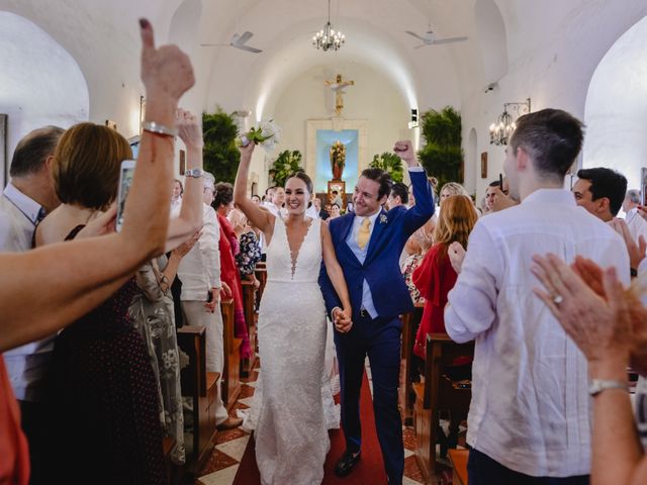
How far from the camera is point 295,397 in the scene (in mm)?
3260

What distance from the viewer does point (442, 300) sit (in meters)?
3.41

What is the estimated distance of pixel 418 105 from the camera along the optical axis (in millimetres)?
17281

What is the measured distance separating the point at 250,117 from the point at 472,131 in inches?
289

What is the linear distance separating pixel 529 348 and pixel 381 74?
21.5 meters

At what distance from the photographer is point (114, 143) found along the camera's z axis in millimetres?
1740

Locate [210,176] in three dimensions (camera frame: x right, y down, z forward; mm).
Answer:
(-1068, -627, 4840)

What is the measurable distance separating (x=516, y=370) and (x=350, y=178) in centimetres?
2161

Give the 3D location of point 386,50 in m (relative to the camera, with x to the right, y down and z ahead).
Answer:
(2.21, -6.73, 17.84)

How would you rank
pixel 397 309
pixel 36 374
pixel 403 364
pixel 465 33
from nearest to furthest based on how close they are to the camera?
pixel 36 374 → pixel 397 309 → pixel 403 364 → pixel 465 33

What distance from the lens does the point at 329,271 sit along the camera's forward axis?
11.2ft

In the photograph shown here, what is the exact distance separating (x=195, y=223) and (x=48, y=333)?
1.14 meters

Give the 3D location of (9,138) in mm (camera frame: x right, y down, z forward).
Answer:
(-3976, -1312, 6469)

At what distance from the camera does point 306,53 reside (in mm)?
19672

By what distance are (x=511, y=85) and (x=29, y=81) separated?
894cm

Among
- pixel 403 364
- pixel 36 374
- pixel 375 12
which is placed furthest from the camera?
pixel 375 12

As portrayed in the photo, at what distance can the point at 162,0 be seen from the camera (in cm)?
920

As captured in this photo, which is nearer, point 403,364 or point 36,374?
point 36,374

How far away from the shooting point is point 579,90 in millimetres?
7512

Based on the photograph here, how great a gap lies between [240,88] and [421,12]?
5.78m

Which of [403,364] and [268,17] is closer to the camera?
[403,364]

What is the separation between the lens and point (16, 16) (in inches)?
220

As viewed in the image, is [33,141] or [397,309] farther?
[397,309]
